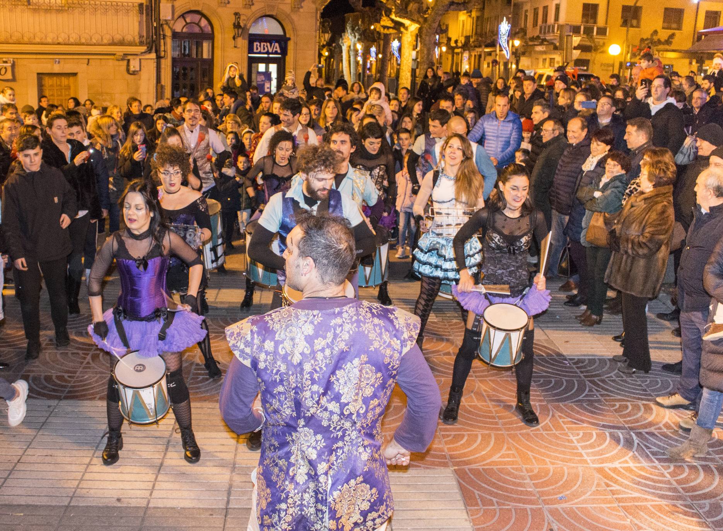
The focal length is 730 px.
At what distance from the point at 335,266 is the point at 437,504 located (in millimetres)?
2514

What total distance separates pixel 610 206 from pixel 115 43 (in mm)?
19207

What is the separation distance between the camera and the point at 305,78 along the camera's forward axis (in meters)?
18.4

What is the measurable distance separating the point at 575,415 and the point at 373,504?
11.7 ft

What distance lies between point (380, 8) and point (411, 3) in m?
4.82

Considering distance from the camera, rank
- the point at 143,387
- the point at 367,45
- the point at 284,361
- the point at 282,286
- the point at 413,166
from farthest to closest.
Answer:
the point at 367,45, the point at 413,166, the point at 282,286, the point at 143,387, the point at 284,361

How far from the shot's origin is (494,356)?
16.7 ft

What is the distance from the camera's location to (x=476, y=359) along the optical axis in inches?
270

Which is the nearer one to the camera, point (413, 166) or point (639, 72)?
point (413, 166)

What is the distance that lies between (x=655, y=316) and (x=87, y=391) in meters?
6.02

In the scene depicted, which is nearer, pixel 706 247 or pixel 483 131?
pixel 706 247

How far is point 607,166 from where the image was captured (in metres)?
7.30

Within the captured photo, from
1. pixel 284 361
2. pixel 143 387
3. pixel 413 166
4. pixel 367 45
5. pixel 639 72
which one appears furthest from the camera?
pixel 367 45

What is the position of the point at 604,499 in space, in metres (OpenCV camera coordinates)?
(1.57, 1.51, 4.69)

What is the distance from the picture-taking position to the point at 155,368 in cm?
450

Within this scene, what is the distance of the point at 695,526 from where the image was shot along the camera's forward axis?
14.6 feet

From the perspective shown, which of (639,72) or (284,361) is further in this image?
(639,72)

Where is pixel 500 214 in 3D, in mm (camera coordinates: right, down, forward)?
(1045, -383, 5484)

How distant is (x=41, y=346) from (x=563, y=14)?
5447 cm

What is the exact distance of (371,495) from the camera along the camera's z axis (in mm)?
2715

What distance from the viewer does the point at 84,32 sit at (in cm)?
2209

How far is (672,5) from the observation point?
55.2m

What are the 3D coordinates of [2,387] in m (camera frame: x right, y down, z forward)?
(-2.56, 0.87, 5.18)
